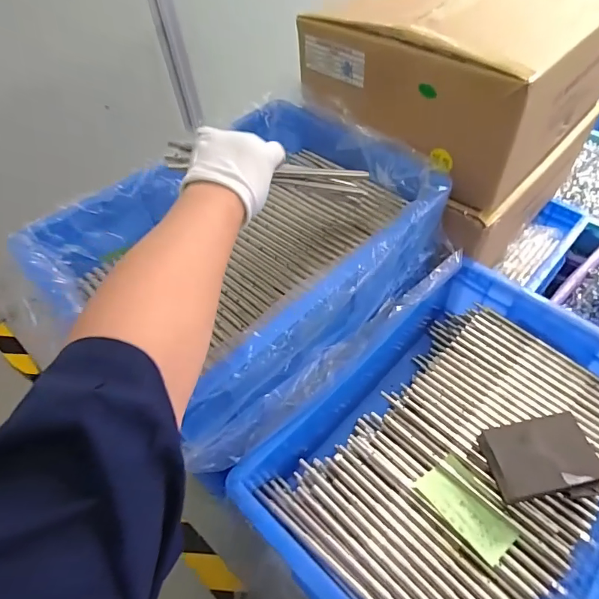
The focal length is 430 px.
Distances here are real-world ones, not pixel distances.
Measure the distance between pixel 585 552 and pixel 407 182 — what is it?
42.8cm

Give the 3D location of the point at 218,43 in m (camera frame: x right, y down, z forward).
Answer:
(-0.204, -0.649, 1.136)

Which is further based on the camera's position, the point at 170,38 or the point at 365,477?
the point at 170,38

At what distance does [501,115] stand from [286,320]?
1.014 feet

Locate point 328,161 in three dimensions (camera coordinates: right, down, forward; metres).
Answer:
(0.042, -0.191, 0.608)

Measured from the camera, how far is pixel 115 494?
174 millimetres

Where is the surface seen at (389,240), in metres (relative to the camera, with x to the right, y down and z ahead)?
(0.090, -0.058, 0.428)

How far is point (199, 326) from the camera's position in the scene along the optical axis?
0.289 meters

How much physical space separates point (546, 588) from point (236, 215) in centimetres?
43.2

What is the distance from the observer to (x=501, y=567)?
0.371m

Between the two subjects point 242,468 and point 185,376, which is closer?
point 185,376

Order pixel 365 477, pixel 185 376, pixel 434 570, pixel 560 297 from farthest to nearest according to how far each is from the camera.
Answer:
pixel 560 297 → pixel 365 477 → pixel 434 570 → pixel 185 376

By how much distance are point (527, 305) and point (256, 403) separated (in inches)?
14.08

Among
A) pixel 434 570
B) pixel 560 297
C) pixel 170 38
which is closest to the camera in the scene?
pixel 434 570

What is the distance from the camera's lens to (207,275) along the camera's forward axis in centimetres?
31.5

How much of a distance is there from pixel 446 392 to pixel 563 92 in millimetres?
375

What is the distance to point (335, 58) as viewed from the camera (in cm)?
53.5

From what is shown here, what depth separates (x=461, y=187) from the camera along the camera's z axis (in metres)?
0.528

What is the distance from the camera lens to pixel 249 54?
47.21 inches

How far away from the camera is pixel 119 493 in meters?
0.176

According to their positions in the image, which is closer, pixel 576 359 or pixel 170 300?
pixel 170 300

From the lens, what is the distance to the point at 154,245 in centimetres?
29.9

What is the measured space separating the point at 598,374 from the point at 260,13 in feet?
3.824
